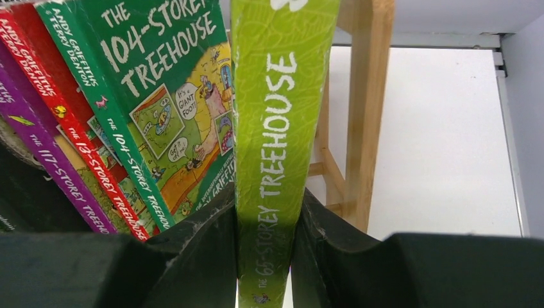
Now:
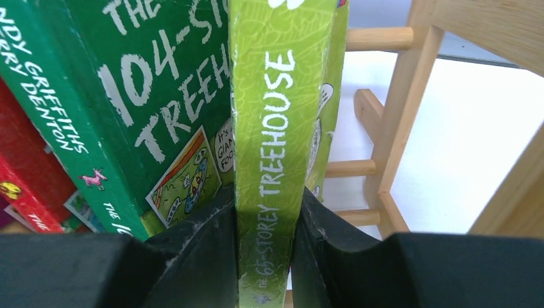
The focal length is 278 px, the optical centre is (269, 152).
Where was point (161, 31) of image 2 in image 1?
[131, 26]
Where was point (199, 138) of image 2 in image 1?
[162, 91]
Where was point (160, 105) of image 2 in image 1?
[134, 65]
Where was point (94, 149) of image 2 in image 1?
[101, 82]
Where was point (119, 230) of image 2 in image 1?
[116, 135]
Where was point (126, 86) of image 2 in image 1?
[114, 52]
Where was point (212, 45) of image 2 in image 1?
[166, 37]
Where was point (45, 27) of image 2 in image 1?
[78, 20]
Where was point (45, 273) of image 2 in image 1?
on the gripper
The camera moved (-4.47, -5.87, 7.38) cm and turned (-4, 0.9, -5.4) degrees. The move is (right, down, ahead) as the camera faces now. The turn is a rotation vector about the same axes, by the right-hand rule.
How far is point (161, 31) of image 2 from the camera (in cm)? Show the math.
Same point in image 1: (131, 26)
Lens distortion: small
Corrected for the turn = (131, 26) rotated by (4, -0.9, 5.4) degrees = (134, -13)
Parallax in y = -13 - 31 = -44 px
Pixels from centre = -13 - 152 = -165 px
Depth = (focal length * move down - pixels from centre * move ahead) / parallax = (278 * (-5.87) - (-165) * 7.38) / (-44) = (-1631.86 - (-1217.7)) / (-44) = -414.16 / (-44) = 9.4 cm
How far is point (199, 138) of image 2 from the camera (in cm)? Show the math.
Same point in image 1: (162, 91)
Lens distortion: small
Corrected for the turn = (162, 91) rotated by (4, -0.9, 5.4) degrees = (162, 60)
Parallax in y = 60 - 138 = -78 px
Pixels from centre = 60 - 152 = -92 px
Depth = (focal length * move down - pixels from centre * move ahead) / parallax = (278 * (-5.87) - (-92) * 7.38) / (-78) = (-1631.86 - (-678.96)) / (-78) = -952.9 / (-78) = 12.2 cm
